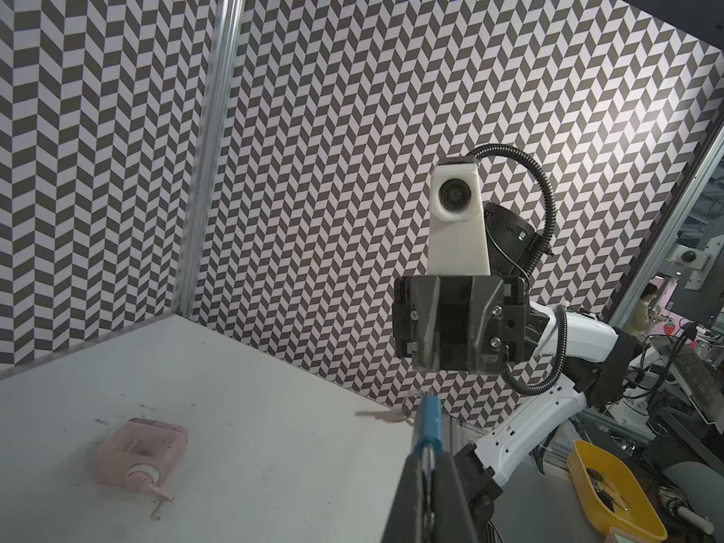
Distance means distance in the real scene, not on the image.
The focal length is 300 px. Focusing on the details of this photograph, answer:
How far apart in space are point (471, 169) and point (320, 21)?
65.7 centimetres

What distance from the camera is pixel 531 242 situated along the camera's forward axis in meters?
0.274

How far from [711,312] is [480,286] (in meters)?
0.546

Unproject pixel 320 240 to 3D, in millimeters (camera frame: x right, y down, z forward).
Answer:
(-89, -65, 779)

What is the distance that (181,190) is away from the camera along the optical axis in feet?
2.569

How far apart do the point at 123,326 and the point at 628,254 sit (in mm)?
1121

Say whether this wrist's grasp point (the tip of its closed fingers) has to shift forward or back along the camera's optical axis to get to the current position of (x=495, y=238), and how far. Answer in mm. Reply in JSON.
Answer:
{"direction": "forward", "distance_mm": 175}

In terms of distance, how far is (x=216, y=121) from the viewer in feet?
2.528

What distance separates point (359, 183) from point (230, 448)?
545mm

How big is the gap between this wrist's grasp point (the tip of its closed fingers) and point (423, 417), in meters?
0.021

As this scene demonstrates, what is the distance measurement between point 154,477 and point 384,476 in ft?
1.141

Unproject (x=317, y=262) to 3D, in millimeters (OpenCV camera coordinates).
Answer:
(-99, -14, 792)

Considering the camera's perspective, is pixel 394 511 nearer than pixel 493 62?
Yes

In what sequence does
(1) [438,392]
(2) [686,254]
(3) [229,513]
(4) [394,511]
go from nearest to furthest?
(4) [394,511] → (3) [229,513] → (2) [686,254] → (1) [438,392]

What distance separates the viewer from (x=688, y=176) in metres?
0.525

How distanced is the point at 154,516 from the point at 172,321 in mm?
456

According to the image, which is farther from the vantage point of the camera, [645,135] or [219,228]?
[219,228]

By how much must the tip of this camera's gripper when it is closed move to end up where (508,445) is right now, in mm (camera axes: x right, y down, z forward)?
(211, 196, 337)

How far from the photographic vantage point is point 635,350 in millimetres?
384

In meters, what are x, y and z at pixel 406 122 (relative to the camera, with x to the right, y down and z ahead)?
(0.104, -0.297, 0.674)

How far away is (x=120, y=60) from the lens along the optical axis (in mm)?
599

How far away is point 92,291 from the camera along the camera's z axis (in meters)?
0.680

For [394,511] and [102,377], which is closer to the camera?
[394,511]

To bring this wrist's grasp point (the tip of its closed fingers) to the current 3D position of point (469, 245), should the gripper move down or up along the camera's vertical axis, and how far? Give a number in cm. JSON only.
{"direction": "up", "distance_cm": 7.6}

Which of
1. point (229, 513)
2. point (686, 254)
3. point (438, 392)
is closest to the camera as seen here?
point (229, 513)

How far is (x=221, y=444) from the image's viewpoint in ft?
1.766

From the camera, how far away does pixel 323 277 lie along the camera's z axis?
31.32 inches
